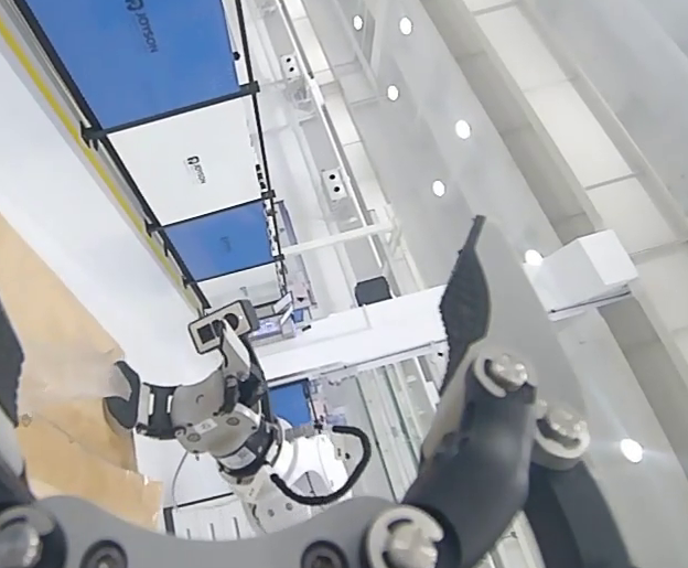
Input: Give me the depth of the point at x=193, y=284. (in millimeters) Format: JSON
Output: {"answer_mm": 4877}
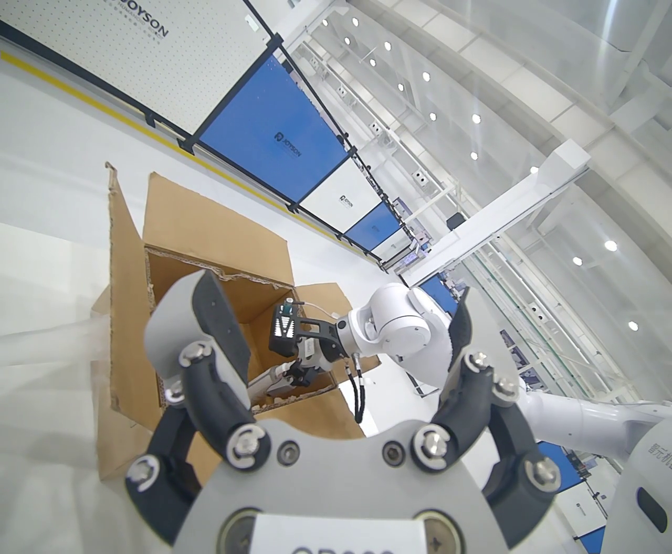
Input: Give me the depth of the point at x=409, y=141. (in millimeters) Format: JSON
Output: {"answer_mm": 5963}
